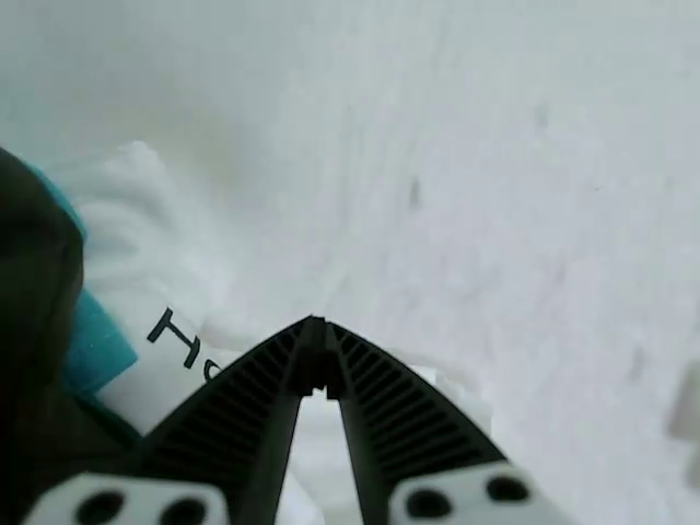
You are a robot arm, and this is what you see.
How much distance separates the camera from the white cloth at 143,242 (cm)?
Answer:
15.9 centimetres.
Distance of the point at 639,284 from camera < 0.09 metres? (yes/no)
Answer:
No.
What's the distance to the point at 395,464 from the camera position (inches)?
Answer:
3.3 inches.
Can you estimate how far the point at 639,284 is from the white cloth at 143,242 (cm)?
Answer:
17.3 centimetres.
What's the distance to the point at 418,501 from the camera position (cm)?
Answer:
7.4 centimetres.
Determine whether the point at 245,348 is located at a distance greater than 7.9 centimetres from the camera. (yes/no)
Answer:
Yes.
